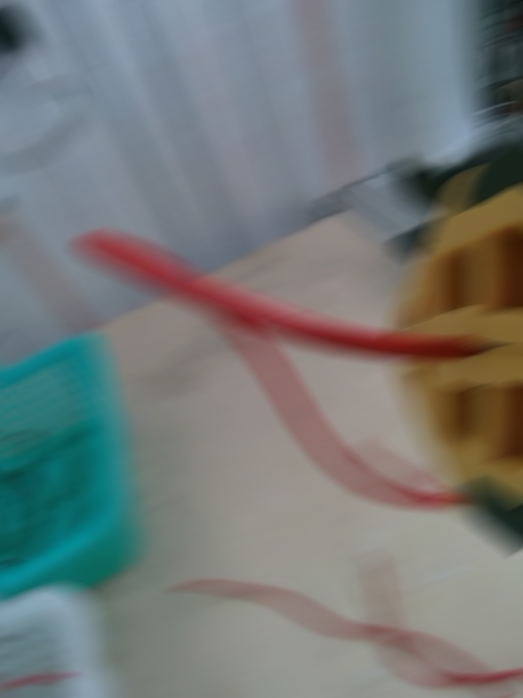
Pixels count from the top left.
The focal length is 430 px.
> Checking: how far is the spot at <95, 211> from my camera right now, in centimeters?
64.5
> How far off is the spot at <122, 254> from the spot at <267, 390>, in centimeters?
41.1
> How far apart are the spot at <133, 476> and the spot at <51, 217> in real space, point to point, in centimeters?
41.9
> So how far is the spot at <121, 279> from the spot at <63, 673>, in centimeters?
56.0
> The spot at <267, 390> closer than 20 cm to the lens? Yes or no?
no
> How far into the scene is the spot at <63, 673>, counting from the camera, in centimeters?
29.3
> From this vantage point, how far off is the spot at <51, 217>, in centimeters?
63.1
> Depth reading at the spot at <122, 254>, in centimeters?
6.8
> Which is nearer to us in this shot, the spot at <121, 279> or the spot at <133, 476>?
spot at <133, 476>
